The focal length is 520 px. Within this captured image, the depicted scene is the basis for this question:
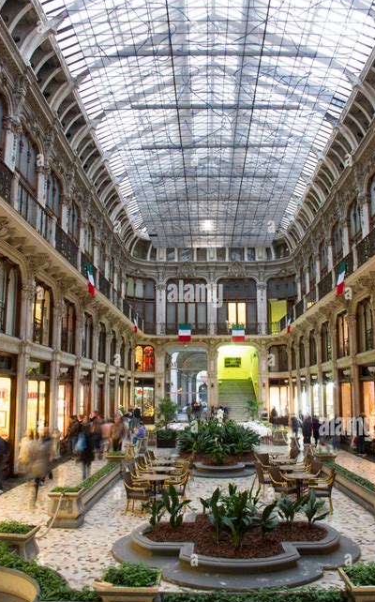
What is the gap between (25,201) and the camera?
14.9 m

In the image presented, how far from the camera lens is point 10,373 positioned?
1370cm

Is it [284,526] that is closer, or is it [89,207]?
[284,526]

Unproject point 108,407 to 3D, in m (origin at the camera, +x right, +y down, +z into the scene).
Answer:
(-3.96, 5.33, 26.06)

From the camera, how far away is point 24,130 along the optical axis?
49.7 feet

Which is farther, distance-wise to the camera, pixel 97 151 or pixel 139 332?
pixel 139 332

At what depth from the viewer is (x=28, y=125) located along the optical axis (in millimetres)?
15192

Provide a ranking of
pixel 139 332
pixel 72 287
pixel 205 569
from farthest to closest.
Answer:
pixel 139 332, pixel 72 287, pixel 205 569

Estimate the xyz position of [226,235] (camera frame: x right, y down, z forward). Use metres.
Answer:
(2.39, -3.99, 32.15)

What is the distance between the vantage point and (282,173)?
24677 mm

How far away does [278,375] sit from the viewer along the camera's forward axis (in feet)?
114

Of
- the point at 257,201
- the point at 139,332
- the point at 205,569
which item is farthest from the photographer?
the point at 139,332

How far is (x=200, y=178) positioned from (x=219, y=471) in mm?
15072

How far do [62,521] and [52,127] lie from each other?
12.3 metres

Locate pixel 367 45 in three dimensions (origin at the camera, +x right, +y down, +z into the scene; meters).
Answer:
(5.51, -7.79, 16.12)

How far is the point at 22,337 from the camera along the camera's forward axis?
47.1 ft

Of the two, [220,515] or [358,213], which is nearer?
[220,515]

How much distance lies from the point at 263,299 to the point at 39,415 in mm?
22418

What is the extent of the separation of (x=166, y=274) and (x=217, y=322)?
4.90m

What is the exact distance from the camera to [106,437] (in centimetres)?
1837

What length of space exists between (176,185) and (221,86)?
7.22 metres

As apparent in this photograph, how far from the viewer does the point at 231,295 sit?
36647mm

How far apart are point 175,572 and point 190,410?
90.1 ft
